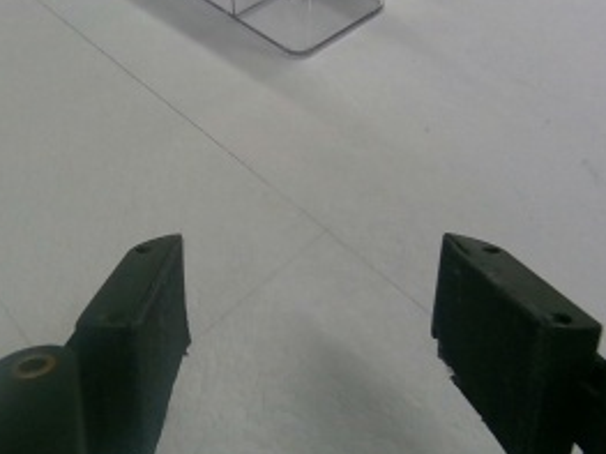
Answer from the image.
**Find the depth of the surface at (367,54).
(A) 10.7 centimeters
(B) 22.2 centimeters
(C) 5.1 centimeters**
(B) 22.2 centimeters

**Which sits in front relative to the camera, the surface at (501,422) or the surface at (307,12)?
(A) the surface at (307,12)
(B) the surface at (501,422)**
(B) the surface at (501,422)

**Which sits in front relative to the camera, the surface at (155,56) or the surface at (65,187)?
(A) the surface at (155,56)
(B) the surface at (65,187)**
(B) the surface at (65,187)

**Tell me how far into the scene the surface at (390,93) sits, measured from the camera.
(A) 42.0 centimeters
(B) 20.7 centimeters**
(B) 20.7 centimeters

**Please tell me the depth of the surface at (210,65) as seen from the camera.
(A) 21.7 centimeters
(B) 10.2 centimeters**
(A) 21.7 centimeters

